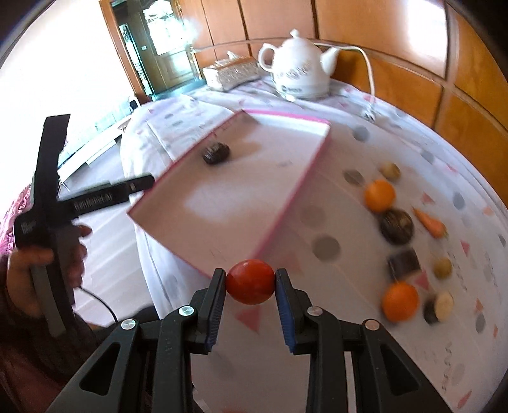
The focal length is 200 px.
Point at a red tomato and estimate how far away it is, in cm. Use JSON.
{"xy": [251, 280], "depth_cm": 10.8}
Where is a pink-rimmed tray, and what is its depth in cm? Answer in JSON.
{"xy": [214, 215], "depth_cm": 23.8}
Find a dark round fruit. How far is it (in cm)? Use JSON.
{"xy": [396, 224], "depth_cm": 17.1}
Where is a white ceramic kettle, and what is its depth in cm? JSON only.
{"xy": [302, 71], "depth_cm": 34.3}
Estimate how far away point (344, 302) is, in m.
0.159
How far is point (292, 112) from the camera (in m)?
0.349
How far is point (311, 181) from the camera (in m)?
0.246
